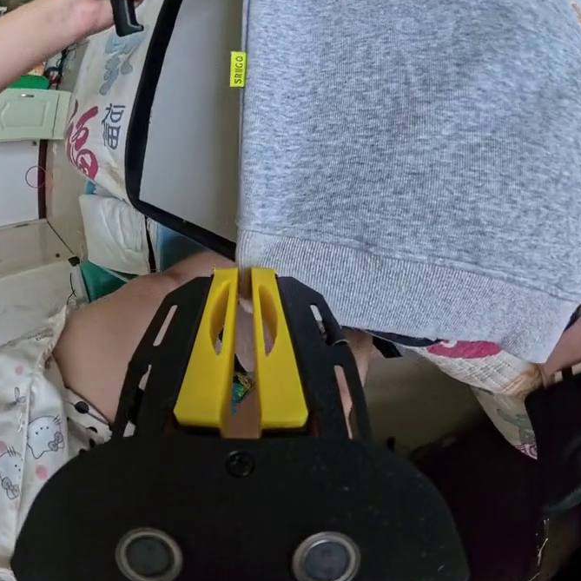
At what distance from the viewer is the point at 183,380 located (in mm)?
66

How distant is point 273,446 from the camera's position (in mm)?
50

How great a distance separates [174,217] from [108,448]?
12.67 inches

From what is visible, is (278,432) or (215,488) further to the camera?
(278,432)

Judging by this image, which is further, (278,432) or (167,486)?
(278,432)

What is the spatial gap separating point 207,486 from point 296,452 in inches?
0.83

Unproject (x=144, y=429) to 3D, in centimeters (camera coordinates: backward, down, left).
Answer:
(-5.2, 3.8, 3.7)

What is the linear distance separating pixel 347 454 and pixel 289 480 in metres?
0.01

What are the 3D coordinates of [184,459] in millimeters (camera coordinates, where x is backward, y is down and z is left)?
(-44, 38, 22)

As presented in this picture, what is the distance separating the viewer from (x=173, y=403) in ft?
0.20

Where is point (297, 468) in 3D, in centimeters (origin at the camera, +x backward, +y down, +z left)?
(-4.7, 3.9, -0.3)

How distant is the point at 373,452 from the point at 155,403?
0.06m

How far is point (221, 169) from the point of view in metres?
0.25

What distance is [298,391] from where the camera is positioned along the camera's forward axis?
69mm

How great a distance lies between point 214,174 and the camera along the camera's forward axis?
0.26 metres

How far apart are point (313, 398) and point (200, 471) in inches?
1.44

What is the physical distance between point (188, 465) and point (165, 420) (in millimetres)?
17

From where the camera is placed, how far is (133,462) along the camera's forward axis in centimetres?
4.0

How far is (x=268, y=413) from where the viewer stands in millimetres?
63

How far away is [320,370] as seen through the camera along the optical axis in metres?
0.08
